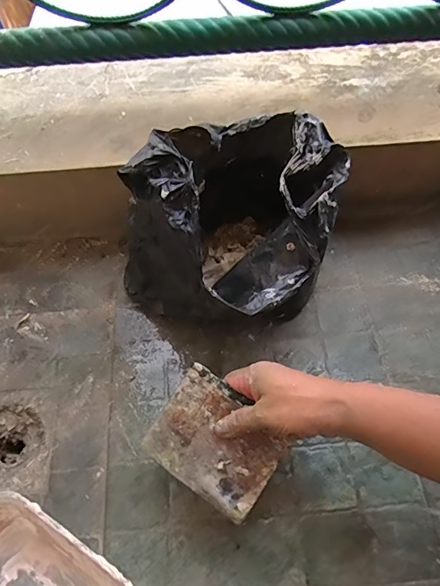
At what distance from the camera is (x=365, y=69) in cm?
61.0

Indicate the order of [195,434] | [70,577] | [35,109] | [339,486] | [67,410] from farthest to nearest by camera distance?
[35,109] > [67,410] > [339,486] > [195,434] > [70,577]

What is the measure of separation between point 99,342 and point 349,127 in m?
0.415

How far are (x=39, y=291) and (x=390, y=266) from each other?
0.484 m

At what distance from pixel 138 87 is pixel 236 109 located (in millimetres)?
140

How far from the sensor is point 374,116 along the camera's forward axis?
555mm

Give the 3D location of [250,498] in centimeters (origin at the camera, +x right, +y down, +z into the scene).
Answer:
(2.8, 18.6, 38.6)

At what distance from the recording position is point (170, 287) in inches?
19.10

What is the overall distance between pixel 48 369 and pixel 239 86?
451 millimetres

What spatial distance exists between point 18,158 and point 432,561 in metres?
0.624

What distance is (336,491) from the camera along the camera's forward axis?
1.463 feet

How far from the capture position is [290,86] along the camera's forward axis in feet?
1.930

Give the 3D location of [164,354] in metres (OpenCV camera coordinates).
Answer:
(-0.070, 0.076, 0.532)

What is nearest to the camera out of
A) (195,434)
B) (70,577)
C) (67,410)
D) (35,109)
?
(70,577)

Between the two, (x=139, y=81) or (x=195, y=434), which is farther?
(x=139, y=81)

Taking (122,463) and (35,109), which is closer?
(122,463)

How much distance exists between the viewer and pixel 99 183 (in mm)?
529

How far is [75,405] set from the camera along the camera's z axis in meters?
0.498

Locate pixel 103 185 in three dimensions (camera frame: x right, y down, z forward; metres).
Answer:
(-0.145, -0.134, 0.531)

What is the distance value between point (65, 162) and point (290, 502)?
46.0cm

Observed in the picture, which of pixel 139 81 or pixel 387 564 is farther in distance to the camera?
pixel 139 81

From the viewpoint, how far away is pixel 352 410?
32.9 centimetres

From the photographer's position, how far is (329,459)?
0.463 metres
